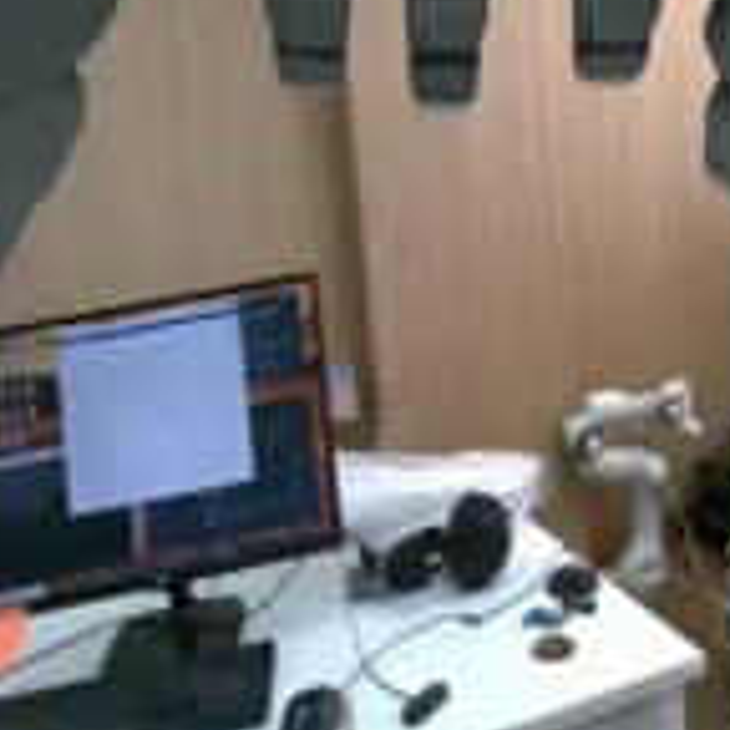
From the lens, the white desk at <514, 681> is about 84.4 centimetres away.
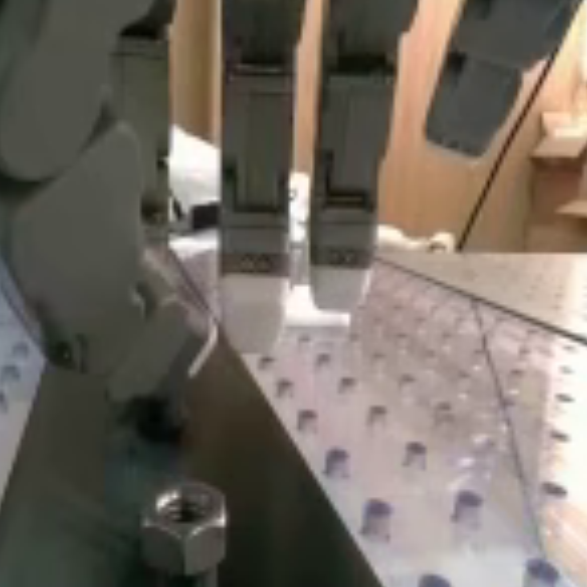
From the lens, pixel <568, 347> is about 27.4 centimetres away.
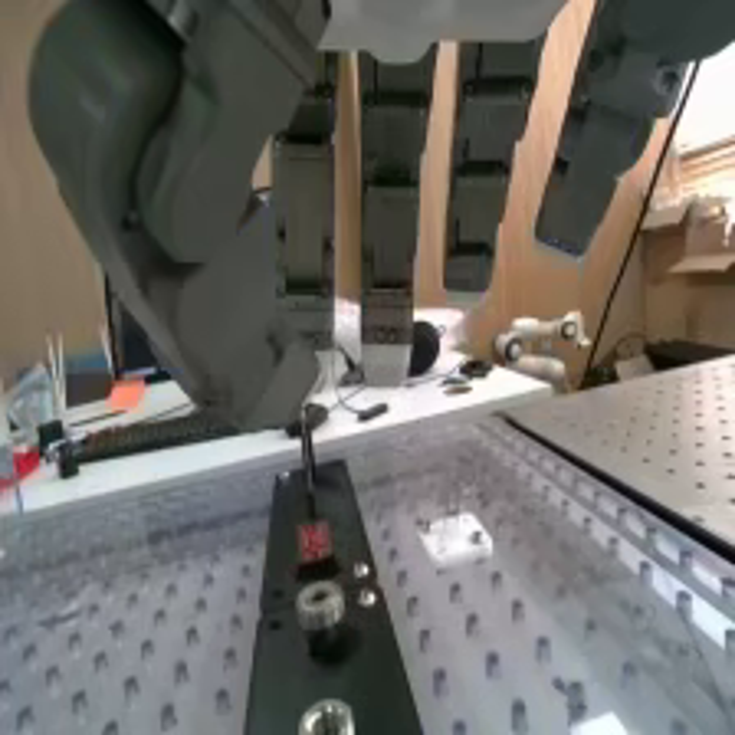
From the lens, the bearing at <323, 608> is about 21.2 centimetres away.
